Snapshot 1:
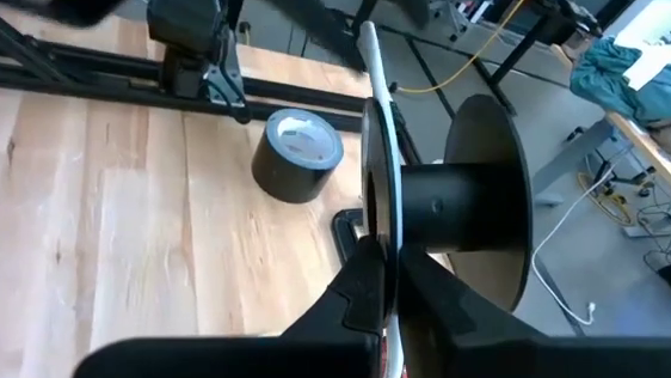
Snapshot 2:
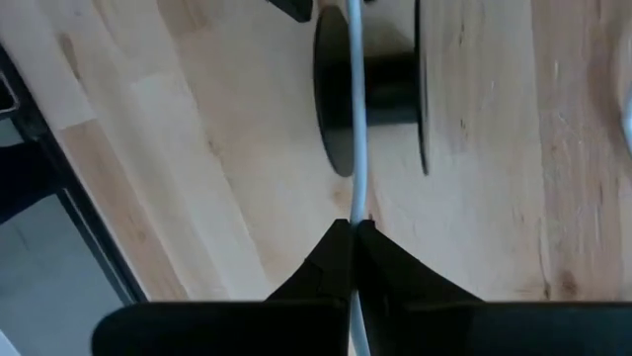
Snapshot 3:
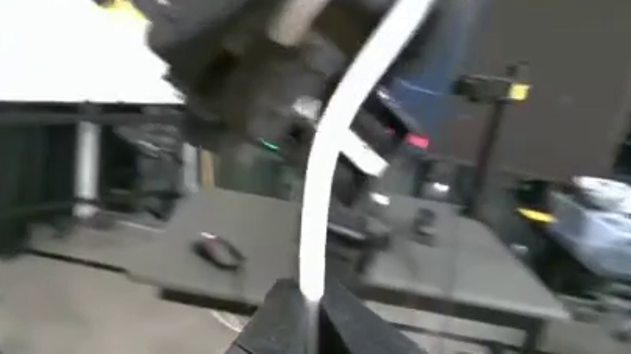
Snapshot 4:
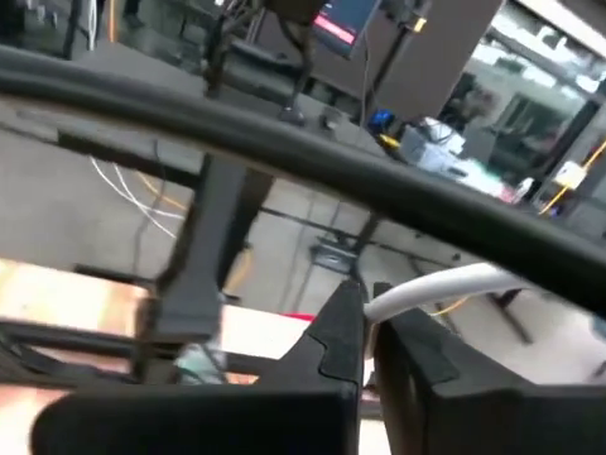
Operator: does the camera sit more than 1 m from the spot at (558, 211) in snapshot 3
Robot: yes
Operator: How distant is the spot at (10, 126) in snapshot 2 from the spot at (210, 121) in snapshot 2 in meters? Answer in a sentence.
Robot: My estimate is 0.165 m.
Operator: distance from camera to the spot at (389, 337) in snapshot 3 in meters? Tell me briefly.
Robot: 0.077 m or so.
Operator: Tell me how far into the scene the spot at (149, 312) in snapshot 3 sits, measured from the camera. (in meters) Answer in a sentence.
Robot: It's about 2.337 m away.
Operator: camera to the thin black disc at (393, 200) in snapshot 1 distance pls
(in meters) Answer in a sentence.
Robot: I'd estimate 0.104 m.
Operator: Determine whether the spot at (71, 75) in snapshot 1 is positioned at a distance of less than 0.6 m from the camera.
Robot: yes
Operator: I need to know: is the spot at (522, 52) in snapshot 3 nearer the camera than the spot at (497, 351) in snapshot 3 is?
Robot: no
